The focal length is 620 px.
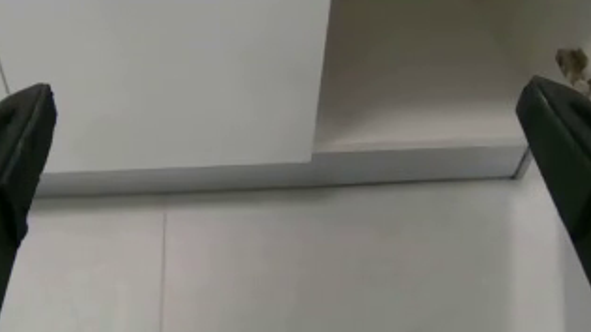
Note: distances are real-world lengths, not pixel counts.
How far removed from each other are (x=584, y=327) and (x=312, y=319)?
1.210ft

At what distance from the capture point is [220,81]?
2.489 feet

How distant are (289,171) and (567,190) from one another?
845 mm

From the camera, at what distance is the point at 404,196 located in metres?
0.985

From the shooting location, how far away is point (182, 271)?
865mm

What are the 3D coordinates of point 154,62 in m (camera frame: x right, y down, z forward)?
(-0.169, -0.124, 0.725)

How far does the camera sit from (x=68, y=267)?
85.1 centimetres

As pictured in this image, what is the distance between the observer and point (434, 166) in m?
0.998

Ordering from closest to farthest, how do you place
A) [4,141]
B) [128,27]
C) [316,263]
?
[4,141]
[128,27]
[316,263]

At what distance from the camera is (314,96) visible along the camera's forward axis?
798 millimetres

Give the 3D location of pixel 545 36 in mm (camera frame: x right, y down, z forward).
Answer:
(373, -196, 948)

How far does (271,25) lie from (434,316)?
45.1cm

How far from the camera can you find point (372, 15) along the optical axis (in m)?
1.081

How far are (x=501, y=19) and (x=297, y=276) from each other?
55.6cm

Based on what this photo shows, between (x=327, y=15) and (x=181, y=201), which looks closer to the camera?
(x=327, y=15)

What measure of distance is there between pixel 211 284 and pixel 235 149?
0.193 metres

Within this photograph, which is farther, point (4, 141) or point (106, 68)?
point (106, 68)

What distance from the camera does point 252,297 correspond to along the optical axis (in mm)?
851

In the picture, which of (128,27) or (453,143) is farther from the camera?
(453,143)

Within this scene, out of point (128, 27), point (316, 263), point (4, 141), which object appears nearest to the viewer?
point (4, 141)

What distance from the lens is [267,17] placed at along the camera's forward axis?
705 mm

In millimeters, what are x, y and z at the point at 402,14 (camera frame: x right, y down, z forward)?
(186, -267, 1089)

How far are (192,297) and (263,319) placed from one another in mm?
102
